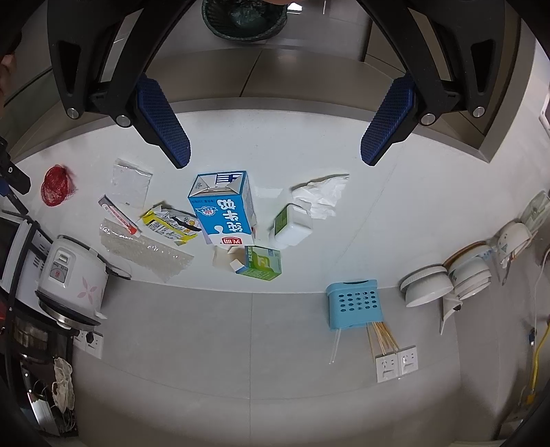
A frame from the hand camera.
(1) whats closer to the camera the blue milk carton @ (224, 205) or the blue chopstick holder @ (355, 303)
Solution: the blue milk carton
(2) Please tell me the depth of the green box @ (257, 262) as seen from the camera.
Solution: approximately 363 mm
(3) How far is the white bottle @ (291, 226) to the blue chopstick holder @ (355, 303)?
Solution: approximately 397 mm
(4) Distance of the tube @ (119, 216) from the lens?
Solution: approximately 298 mm
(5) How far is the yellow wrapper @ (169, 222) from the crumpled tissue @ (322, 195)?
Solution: approximately 230 mm
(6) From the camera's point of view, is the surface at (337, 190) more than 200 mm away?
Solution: yes
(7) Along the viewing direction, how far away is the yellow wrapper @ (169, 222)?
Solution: approximately 298 mm
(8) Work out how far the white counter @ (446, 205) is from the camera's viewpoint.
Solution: approximately 298 mm
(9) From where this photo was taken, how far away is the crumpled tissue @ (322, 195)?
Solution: approximately 278 mm
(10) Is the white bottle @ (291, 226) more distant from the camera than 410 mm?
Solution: no
